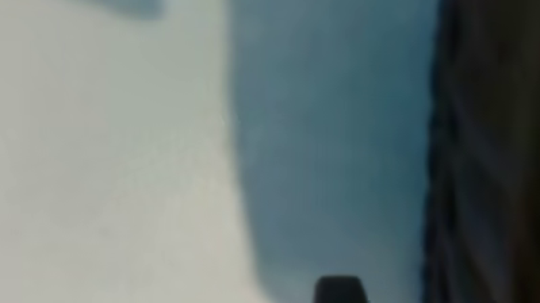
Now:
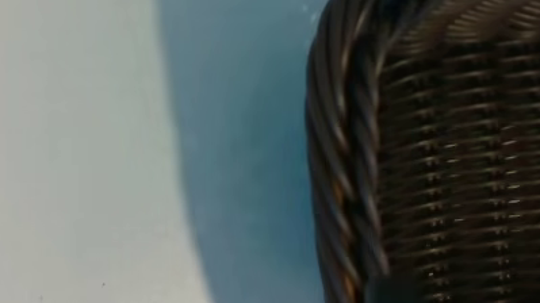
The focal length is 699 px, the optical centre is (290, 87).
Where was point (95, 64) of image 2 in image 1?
out of view
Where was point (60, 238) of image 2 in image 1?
[38, 229]
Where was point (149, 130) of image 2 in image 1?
[197, 70]
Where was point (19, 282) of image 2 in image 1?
out of view
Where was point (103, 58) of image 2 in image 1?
out of view
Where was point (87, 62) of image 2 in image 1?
out of view
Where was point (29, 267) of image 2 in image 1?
out of view
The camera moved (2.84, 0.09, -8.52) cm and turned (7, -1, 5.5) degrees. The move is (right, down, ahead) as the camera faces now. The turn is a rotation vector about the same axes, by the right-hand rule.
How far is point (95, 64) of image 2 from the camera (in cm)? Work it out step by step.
Match in image 1: out of view, so can't triangulate
Depth: about 20.5 cm
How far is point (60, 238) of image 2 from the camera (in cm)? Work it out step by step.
Match in image 1: (38, 229)
Lens distortion: small
With the camera's turn undone = (38, 229) rotated by (-7, 1, -5.5) degrees = (62, 343)
Shift in y = 343 - 238 = 105 px
Pixels from centre = 343 - 87 = 256 px
Depth = (focal length * move down - pixels from centre * move ahead) / shift = (699 * 0.09 - 256 * (-8.52)) / 105 = (62.91 - (-2181.12)) / 105 = 2244.03 / 105 = 21.4 cm
